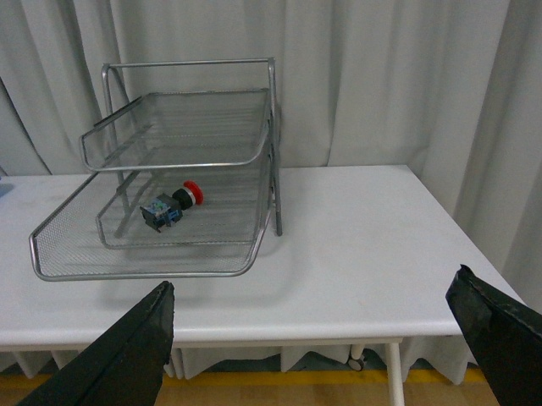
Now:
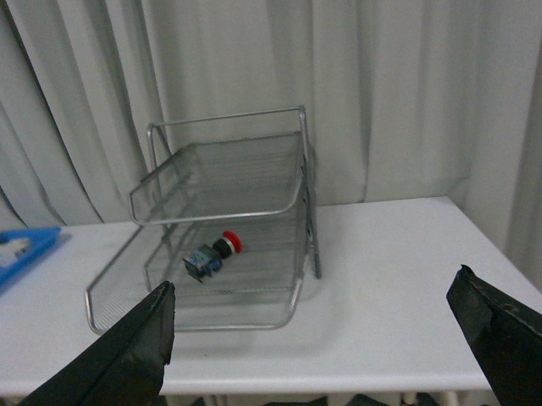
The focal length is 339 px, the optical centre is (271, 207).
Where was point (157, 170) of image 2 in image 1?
[112, 115]
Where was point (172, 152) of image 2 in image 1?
[129, 99]
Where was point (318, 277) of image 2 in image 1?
[279, 234]
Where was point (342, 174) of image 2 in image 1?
[307, 136]
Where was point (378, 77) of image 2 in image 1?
[350, 36]
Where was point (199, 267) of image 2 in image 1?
[157, 216]
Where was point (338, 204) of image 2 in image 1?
[301, 166]
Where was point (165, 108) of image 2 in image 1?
[123, 50]
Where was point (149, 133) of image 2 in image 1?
[104, 74]
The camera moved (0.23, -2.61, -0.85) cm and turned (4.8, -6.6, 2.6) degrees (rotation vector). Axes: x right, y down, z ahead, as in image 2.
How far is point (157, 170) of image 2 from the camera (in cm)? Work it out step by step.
In image 1: (112, 115)
Lens distortion: small
With the camera's turn undone = (112, 115) rotated by (-4.8, 6.6, -2.6) degrees = (157, 154)
Shift in y = 154 - 170 = -16 px
Pixels from centre = 154 - 207 = -53 px
Depth = (focal length * move down - pixels from centre * move ahead) / shift = (339 * (-2.61) - (-53) * (-0.85)) / (-16) = (-884.79 - 45.05) / (-16) = -929.84 / (-16) = 58.1 cm
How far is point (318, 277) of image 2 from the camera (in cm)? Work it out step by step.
In image 1: (279, 234)
Lens distortion: small
With the camera's turn undone = (279, 234) rotated by (-4.8, 6.6, -2.6) degrees = (321, 262)
Shift in y = 262 - 277 = -15 px
Pixels from centre = 262 - 207 = 55 px
Depth = (focal length * move down - pixels from centre * move ahead) / shift = (339 * (-2.61) - 55 * (-0.85)) / (-15) = (-884.79 - (-46.75)) / (-15) = -838.04 / (-15) = 55.9 cm
